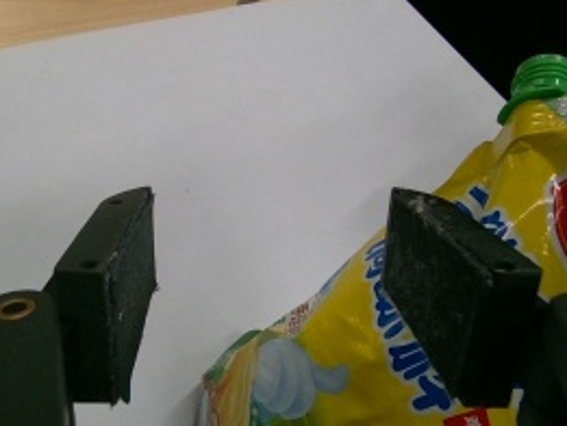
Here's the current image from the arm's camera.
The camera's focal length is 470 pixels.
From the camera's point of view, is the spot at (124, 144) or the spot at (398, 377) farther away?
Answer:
The spot at (124, 144).
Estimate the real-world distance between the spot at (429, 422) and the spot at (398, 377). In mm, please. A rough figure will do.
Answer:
14 mm.
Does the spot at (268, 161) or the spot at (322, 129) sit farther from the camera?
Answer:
The spot at (322, 129).
